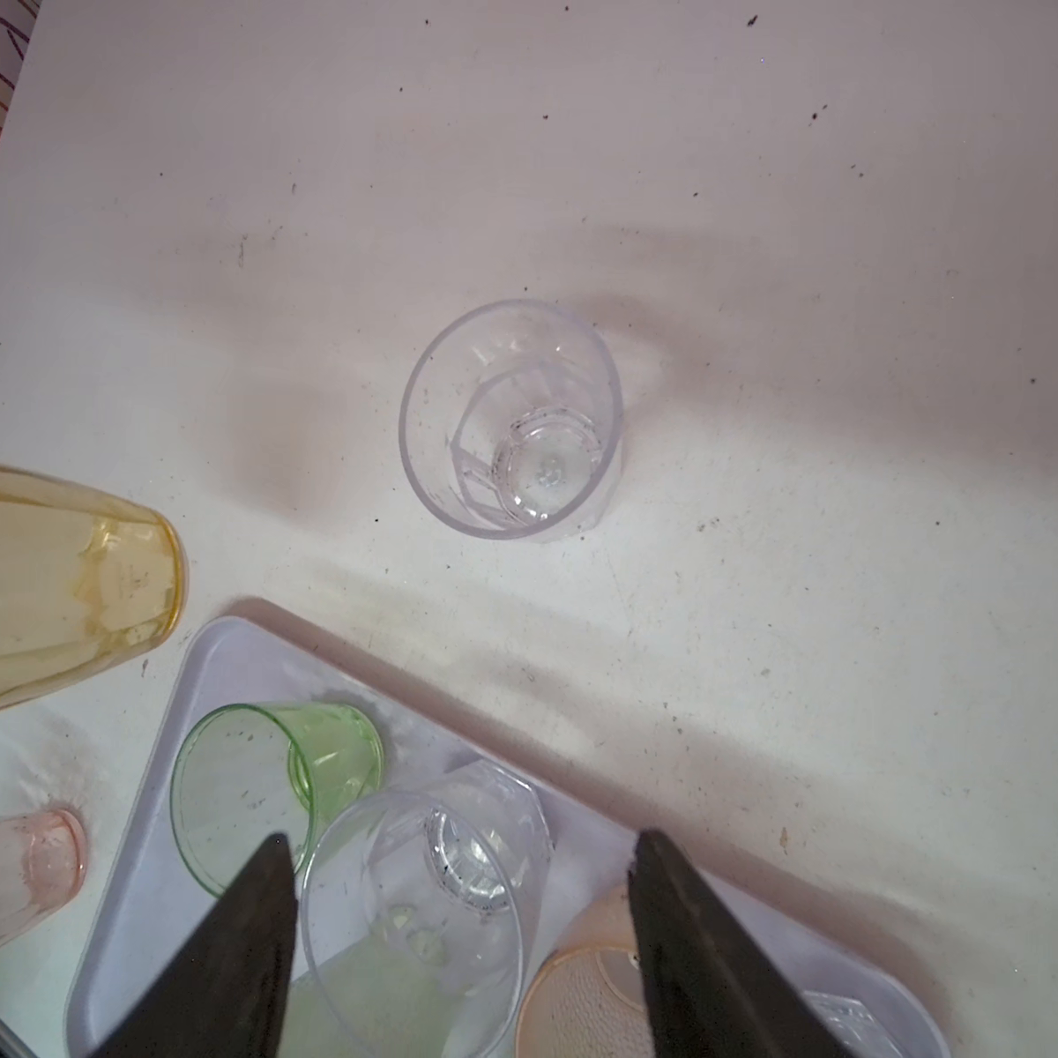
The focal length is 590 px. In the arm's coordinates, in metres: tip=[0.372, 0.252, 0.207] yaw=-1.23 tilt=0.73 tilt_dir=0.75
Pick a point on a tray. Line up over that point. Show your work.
Tray: at (243, 663)
Going straight down, the gripper lands at: (605, 728)
Offset right in the picture ≈ -0.206 m
Offset up in the picture ≈ 0.026 m
Picture right, in the arm's axes = (cos(yaw), sin(yaw)) = (cos(-1.23), sin(-1.23)) = (0.334, -0.942)
Picture up, in the arm's axes = (-sin(yaw), cos(yaw)) = (0.942, 0.334)
Move = offset right × picture right + offset up × picture up = -0.206 × (0.334, -0.942) + 0.026 × (0.942, 0.334) = (-0.044, 0.203) m
New position = tip + move = (0.372, 0.252) + (-0.044, 0.203) = (0.328, 0.455) m
Length of the move = √((-0.044)² + 0.203²) = 0.208 m
Lined up before moving (within 0.02 m)? 0.208 ≥ 0.02, so no
